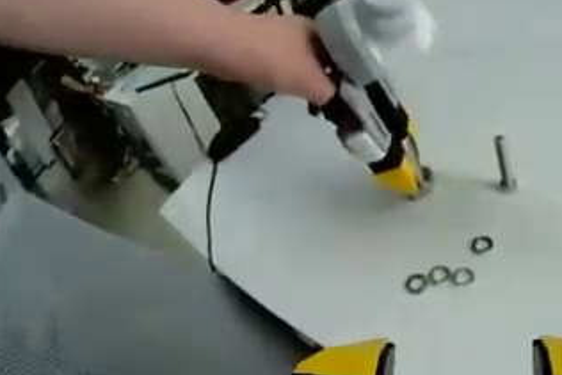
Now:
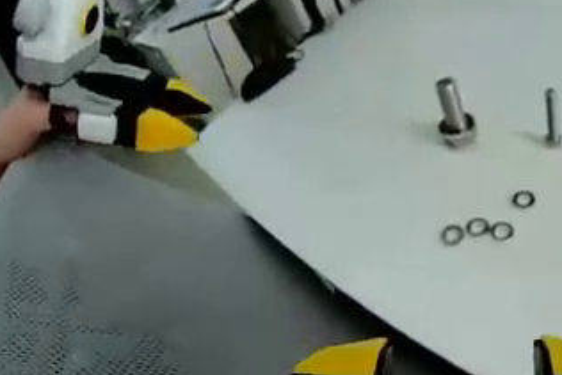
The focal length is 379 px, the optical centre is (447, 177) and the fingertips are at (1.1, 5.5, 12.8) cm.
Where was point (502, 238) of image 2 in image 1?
[464, 284]
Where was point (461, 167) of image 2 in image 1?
[421, 219]
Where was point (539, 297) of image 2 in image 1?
[508, 335]
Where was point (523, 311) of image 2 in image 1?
[495, 351]
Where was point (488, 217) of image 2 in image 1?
[448, 264]
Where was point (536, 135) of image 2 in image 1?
[490, 182]
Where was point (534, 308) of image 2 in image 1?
[505, 346]
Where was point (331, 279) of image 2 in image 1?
[308, 335]
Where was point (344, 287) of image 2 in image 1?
[319, 341]
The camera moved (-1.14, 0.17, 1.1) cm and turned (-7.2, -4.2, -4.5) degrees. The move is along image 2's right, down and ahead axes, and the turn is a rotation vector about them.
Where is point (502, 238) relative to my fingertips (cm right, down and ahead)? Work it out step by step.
In image 1: (464, 284)
Lens distortion: too large to triangulate
Depth by eye: about 28.7 cm
Right of the camera: about 4.3 cm
Down from the camera: about 4.7 cm
Offset = (right, down, depth) - fingertips = (4.3, 4.7, 28.7) - (1.1, 5.5, 12.8) = (3.2, -0.8, 15.9) cm
Between the fingers? no
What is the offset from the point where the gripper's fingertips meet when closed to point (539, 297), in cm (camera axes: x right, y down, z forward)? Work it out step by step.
In image 1: (508, 335)
Lens distortion: too large to triangulate
Depth by eye: about 24.8 cm
Right of the camera: about 6.4 cm
Down from the camera: about 8.4 cm
Offset = (right, down, depth) - fingertips = (6.4, 8.4, 24.8) - (1.1, 5.5, 12.8) = (5.3, 2.9, 12.0) cm
Between the fingers? no
